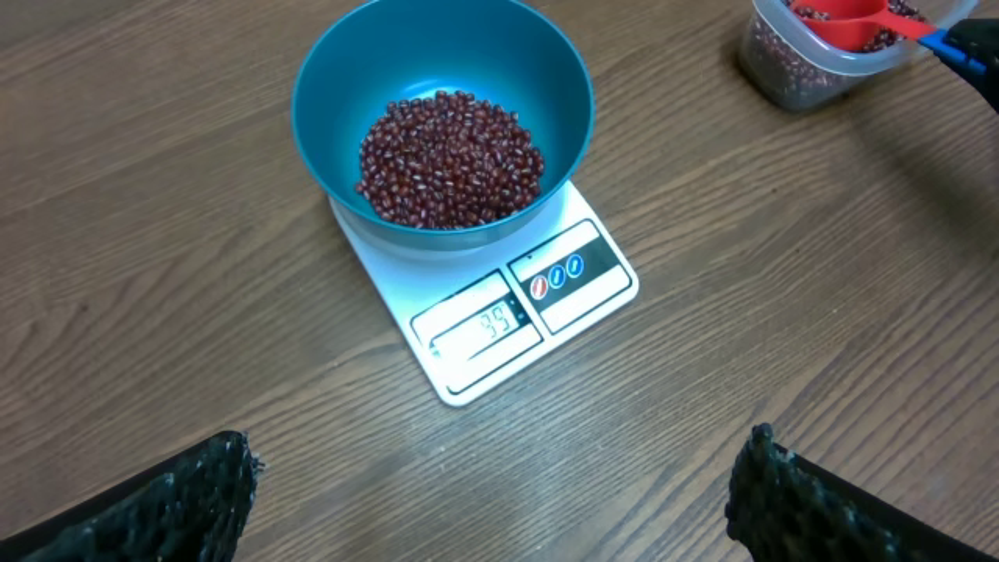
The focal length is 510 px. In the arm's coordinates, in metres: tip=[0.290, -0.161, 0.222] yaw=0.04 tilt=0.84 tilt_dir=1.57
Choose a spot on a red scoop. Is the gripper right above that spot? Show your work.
Red scoop: pixel (845, 33)
Where the gripper would land: (482, 479)
Gap right in the picture ≈ 0.258 m
Gap up in the picture ≈ 0.303 m
Picture right, in the arm's axes = (cos(yaw), sin(yaw)) = (cos(0.04), sin(0.04)) = (0.999, 0.040)
Picture up, in the arm's axes = (-sin(yaw), cos(yaw)) = (-0.040, 0.999)
Move = gap right * picture right + gap up * picture up = 0.258 * (0.999, 0.040) + 0.303 * (-0.040, 0.999) = (0.246, 0.313) m
New position = tip + move = (0.290, -0.161) + (0.246, 0.313) = (0.536, 0.152) m
Length of the move = sqrt(0.246^2 + 0.313^2) = 0.398 m
Lined up (within 0.02 m)? 0.398 >= 0.02, so no
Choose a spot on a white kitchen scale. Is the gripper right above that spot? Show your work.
White kitchen scale: pixel (490, 303)
Where the gripper would land: (482, 479)
Gap right in the picture ≈ 0.003 m
Gap up in the picture ≈ 0.106 m
Picture right, in the arm's axes = (cos(yaw), sin(yaw)) = (cos(0.04), sin(0.04)) = (0.999, 0.040)
Picture up, in the arm's axes = (-sin(yaw), cos(yaw)) = (-0.040, 0.999)
Move = gap right * picture right + gap up * picture up = 0.003 * (0.999, 0.040) + 0.106 * (-0.040, 0.999) = (-0.001, 0.106) m
New position = tip + move = (0.290, -0.161) + (-0.001, 0.106) = (0.289, -0.055) m
Length of the move = sqrt((-0.001)^2 + 0.106^2) = 0.106 m
Lined up (within 0.02 m)? 0.106 >= 0.02, so no
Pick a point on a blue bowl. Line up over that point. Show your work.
Blue bowl: pixel (408, 47)
Where the gripper would land: (482, 479)
Gap right in the picture ≈ -0.055 m
Gap up in the picture ≈ 0.264 m
Picture right, in the arm's axes = (cos(yaw), sin(yaw)) = (cos(0.04), sin(0.04)) = (0.999, 0.040)
Picture up, in the arm's axes = (-sin(yaw), cos(yaw)) = (-0.040, 0.999)
Move = gap right * picture right + gap up * picture up = -0.055 * (0.999, 0.040) + 0.264 * (-0.040, 0.999) = (-0.066, 0.262) m
New position = tip + move = (0.290, -0.161) + (-0.066, 0.262) = (0.224, 0.101) m
Length of the move = sqrt((-0.066)^2 + 0.262^2) = 0.270 m
Lined up to begin with (within 0.02 m)? 0.270 >= 0.02, so no
